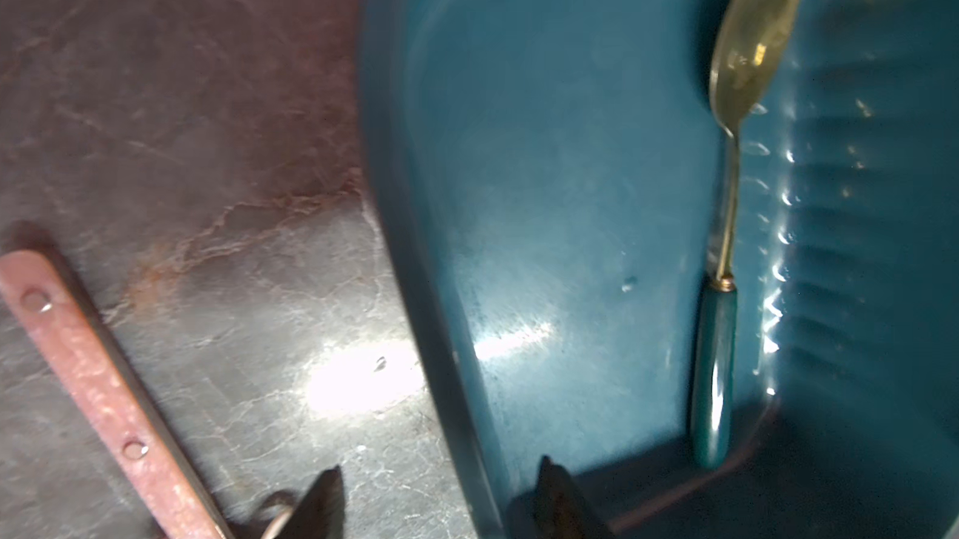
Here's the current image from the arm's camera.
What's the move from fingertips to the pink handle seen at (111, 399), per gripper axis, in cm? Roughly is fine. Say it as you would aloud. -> nine centimetres left, one centimetre up, two centimetres forward
